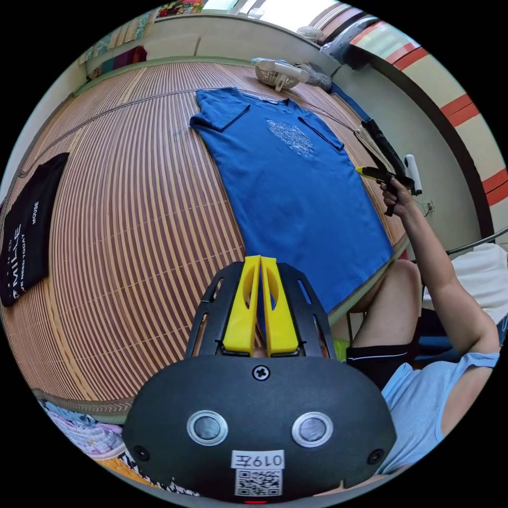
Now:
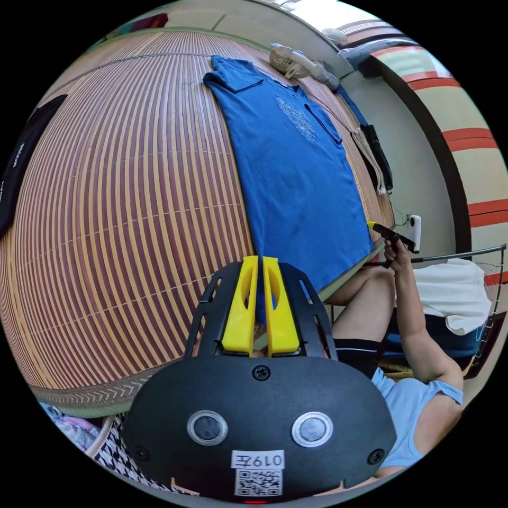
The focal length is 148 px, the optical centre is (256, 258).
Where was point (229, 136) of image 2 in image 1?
[222, 181]
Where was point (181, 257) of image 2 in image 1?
[198, 299]
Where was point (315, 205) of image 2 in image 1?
[319, 226]
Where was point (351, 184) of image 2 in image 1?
[360, 189]
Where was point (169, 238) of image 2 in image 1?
[186, 286]
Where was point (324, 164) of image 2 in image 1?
[325, 179]
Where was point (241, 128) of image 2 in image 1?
[232, 170]
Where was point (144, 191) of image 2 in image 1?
[161, 251]
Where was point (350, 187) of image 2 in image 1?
[358, 193]
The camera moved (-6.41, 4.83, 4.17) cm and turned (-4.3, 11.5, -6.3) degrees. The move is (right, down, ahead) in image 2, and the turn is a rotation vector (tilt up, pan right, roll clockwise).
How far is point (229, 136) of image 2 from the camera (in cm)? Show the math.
Same point in image 1: (222, 181)
Lens distortion: too large to triangulate
Estimated depth ≈ 27.0 cm
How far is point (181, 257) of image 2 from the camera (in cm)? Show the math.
Same point in image 1: (198, 299)
Lens distortion: too large to triangulate
Estimated depth ≈ 22.0 cm
